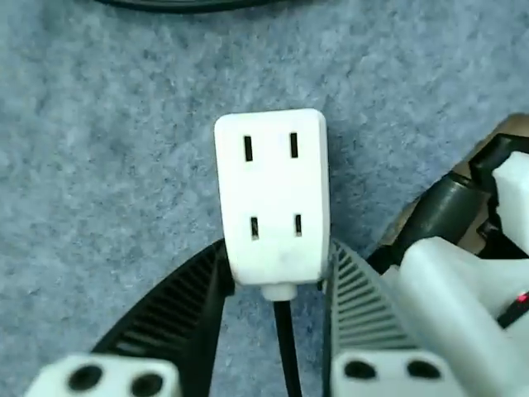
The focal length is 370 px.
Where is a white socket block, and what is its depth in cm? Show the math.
Pixel: (271, 181)
Edges: (269, 112), (282, 301)
Span in the image = √((282 − 269)² + (301 − 112)²) = 189 px
Physical span ≈ 6.2 cm
Depth = focal length × physical span ÷ span in the image = 370 × 6.2 ÷ 189 = 12.1 cm
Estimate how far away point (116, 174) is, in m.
0.143
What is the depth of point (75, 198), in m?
0.148
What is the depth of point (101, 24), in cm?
12.2
